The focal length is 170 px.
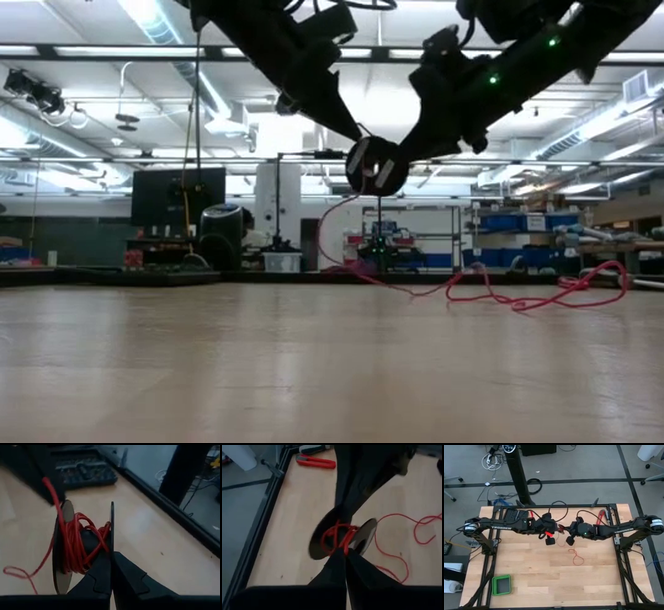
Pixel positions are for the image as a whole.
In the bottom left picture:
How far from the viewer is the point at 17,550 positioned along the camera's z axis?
10.95 inches

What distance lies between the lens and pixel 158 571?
0.29m

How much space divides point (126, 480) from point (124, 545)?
0.746 ft

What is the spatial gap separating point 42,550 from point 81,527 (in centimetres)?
19.7

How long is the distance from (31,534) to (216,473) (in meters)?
2.47

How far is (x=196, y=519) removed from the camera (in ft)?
5.55

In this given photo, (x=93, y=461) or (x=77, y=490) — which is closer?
(x=77, y=490)

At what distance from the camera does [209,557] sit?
1.084ft

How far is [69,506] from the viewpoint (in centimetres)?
12.5

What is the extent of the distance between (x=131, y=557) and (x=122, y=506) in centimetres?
13.7

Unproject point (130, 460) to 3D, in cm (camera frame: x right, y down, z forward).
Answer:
(26.8, -91.4, 239.5)

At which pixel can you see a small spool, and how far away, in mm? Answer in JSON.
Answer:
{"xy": [62, 548], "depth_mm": 108}

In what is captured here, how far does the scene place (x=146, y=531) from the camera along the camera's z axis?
0.36 metres

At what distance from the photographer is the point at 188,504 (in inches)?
72.80

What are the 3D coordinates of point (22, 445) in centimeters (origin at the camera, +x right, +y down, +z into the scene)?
(-5.0, -4.7, 9.5)

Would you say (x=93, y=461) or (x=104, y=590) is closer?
(x=104, y=590)

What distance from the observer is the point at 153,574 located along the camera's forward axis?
287 mm

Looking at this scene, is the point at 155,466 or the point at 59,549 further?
the point at 155,466
